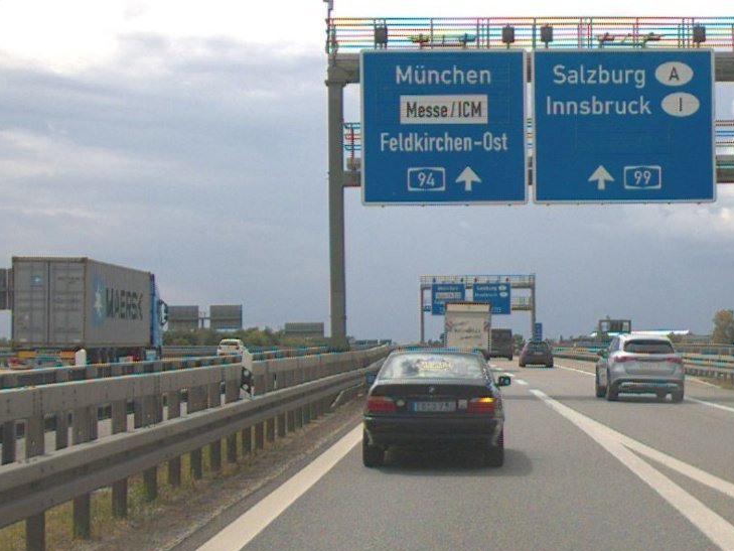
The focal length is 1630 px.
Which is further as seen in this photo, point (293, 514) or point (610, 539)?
point (293, 514)

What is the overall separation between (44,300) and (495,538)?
4341 cm

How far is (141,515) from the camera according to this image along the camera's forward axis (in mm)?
14156

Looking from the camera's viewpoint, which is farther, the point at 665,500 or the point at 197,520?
the point at 665,500

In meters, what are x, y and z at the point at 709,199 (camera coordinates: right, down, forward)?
(9.87, -2.09, 46.40)

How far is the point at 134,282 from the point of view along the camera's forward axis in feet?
209

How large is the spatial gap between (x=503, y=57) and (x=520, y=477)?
1201 inches

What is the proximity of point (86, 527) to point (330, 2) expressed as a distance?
35.8 meters

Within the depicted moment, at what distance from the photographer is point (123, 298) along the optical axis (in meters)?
61.5

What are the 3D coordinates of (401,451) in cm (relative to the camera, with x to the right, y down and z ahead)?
(39, 186, 1810)

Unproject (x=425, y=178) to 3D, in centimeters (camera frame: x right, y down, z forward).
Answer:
(167, -265, 4674)

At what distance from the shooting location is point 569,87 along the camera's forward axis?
4668 cm

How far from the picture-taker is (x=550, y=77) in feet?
153

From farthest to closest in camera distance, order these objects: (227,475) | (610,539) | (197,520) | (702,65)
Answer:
(702,65) > (227,475) > (197,520) > (610,539)

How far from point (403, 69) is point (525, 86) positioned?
352 cm

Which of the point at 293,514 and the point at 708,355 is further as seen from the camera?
the point at 708,355

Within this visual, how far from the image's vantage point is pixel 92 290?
55.9 metres

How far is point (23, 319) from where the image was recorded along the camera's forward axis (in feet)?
178

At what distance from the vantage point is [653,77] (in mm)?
46591

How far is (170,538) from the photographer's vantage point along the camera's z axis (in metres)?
12.7

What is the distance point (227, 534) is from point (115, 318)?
47653 mm

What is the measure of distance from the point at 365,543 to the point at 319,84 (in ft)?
116

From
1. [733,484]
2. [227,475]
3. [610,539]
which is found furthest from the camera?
[227,475]
